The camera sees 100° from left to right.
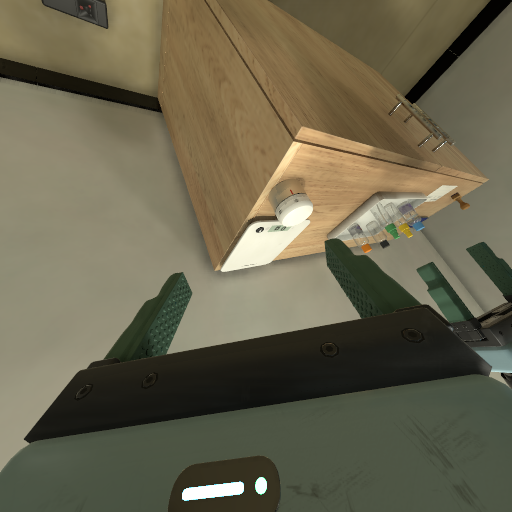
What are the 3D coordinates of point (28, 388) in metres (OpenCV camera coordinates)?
(-0.377, 0.220, 0.352)

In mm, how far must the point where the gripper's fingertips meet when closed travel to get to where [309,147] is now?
241

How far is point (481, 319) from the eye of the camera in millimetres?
273

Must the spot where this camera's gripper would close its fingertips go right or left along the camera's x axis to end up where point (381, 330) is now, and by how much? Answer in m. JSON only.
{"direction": "right", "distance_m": 0.034}

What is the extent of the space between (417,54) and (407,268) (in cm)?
116.4

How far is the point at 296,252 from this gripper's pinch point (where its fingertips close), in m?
0.582

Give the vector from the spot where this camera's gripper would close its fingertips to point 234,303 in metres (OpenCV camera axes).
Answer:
(-0.058, 0.122, 0.431)

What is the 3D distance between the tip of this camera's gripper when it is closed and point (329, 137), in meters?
0.262

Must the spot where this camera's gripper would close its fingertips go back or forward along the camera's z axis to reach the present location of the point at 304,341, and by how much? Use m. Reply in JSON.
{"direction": "back", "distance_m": 0.093}

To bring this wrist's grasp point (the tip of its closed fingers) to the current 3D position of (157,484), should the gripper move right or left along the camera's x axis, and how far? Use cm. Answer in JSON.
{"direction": "left", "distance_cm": 1.7}

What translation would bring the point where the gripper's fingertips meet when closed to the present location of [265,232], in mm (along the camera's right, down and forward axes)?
(21, -60, 305)

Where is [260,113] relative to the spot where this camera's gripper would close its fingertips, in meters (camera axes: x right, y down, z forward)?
(0.008, -0.236, 0.186)

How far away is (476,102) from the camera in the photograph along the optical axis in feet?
3.700

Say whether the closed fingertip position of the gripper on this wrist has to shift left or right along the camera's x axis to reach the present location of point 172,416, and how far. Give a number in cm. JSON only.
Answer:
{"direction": "left", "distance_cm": 1.9}

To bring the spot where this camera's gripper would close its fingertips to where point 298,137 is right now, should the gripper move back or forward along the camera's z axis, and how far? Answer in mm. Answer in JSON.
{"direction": "forward", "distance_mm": 134}

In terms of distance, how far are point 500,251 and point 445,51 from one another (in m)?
1.152

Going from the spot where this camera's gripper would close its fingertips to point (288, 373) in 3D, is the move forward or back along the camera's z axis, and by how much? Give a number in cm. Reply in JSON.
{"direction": "back", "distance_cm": 10.0}

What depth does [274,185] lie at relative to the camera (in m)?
0.355

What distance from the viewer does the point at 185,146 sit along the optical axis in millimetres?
665

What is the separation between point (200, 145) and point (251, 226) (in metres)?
0.312
